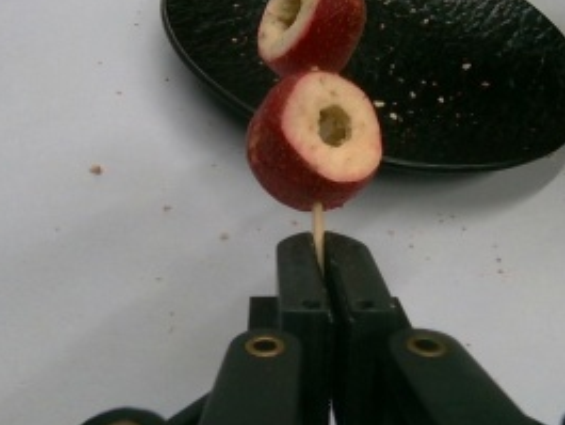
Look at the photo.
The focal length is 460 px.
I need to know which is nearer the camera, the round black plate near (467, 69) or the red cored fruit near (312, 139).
red cored fruit
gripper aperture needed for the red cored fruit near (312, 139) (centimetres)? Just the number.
2.6
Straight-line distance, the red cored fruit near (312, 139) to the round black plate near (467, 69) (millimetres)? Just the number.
186
